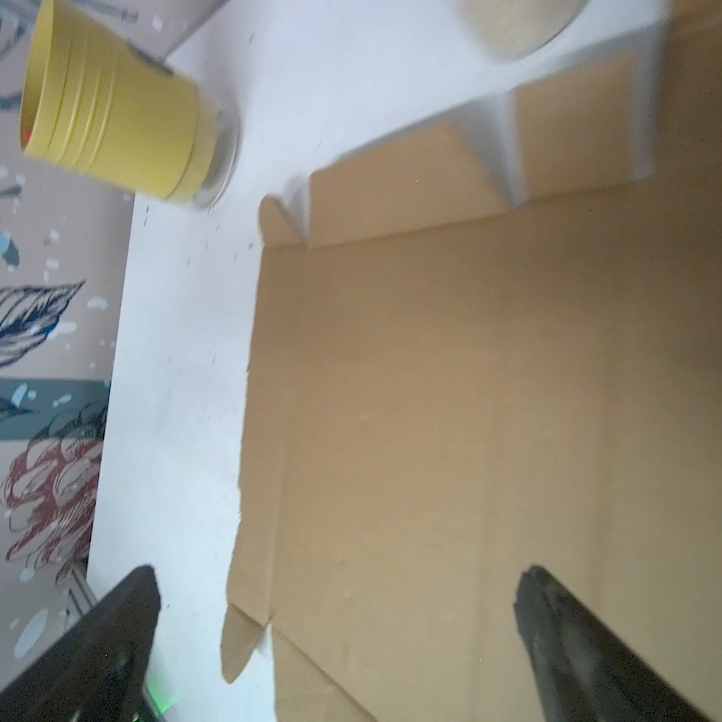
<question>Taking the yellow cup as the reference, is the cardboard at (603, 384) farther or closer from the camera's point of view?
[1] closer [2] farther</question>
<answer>1</answer>
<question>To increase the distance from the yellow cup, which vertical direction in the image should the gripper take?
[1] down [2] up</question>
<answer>1</answer>
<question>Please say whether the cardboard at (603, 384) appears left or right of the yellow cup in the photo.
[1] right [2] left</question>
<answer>1</answer>
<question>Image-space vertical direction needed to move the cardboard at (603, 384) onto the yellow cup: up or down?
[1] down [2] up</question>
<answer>2</answer>
